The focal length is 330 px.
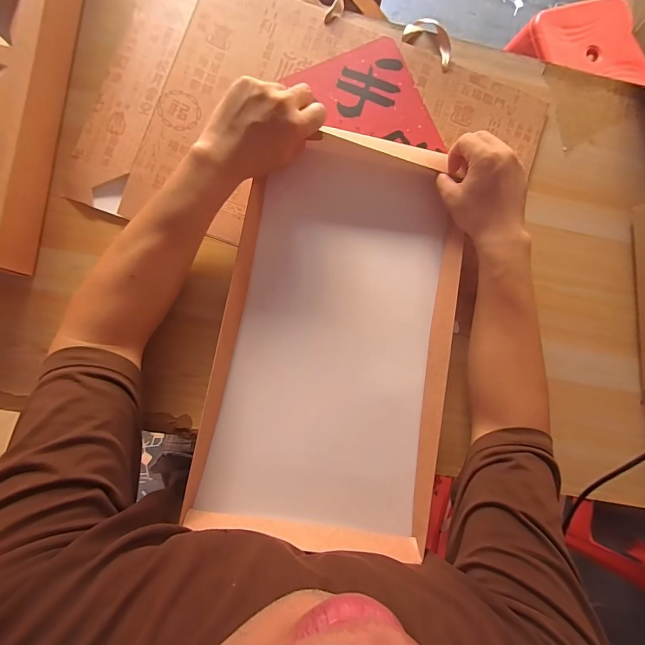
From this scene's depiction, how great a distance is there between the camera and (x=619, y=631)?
1207 millimetres

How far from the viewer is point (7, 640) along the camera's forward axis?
17.5cm

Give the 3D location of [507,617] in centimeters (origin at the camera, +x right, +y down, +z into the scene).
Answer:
(12.9, 20.7, 23.0)

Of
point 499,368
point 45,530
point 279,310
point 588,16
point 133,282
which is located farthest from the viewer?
point 588,16

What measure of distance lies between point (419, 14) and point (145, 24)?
1.401 meters

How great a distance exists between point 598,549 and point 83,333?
1420 mm

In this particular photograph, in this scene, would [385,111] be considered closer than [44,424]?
No

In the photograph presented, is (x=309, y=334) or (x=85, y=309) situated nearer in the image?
(x=85, y=309)

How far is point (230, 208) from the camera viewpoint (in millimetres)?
423

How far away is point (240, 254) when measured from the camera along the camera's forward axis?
1.286 ft

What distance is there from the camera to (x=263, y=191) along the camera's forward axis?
412 millimetres

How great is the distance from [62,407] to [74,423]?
0.017 m

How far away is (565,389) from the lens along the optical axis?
463mm

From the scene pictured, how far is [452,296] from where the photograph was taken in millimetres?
412

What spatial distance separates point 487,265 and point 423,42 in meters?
0.342

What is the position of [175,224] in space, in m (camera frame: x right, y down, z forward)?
(-0.152, -0.102, 0.342)

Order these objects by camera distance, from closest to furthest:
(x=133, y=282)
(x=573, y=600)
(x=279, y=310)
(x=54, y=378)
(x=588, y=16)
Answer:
(x=573, y=600) → (x=54, y=378) → (x=133, y=282) → (x=279, y=310) → (x=588, y=16)

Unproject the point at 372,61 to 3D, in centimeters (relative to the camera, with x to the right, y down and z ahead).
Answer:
(6.9, -35.8, 45.1)

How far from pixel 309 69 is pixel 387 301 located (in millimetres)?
332

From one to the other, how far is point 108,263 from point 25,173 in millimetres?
167

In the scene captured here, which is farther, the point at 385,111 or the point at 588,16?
the point at 588,16

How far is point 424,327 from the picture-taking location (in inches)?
17.19

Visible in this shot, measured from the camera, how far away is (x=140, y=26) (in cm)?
42.1
